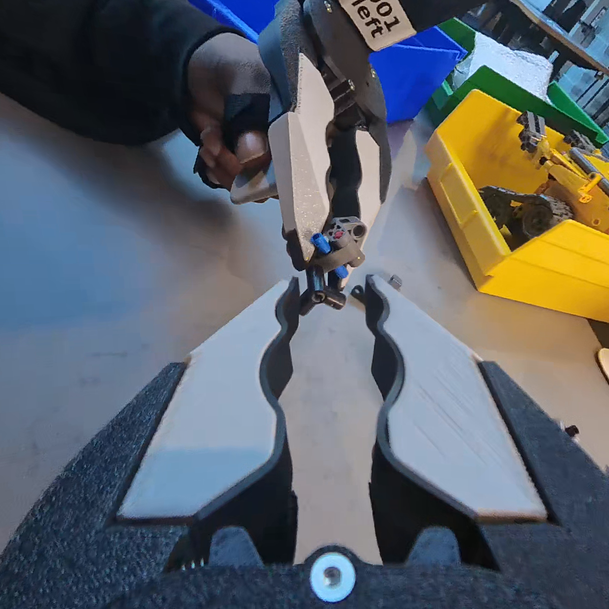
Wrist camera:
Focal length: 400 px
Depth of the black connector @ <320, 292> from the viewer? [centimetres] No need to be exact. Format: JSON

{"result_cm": 15}

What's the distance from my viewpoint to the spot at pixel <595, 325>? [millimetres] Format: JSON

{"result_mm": 425}

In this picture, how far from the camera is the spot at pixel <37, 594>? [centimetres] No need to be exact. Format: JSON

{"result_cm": 5}

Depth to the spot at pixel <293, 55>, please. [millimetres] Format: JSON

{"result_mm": 179}

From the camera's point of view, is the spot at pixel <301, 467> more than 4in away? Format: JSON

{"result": true}

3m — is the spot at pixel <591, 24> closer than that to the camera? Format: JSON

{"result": false}

